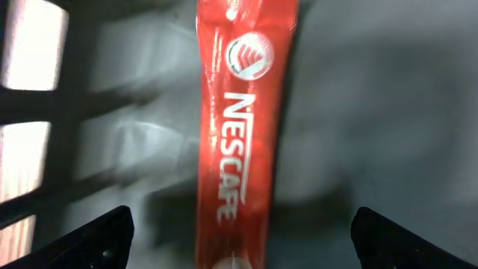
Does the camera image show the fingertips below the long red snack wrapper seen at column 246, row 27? yes
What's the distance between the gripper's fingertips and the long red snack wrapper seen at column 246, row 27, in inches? 2.8in
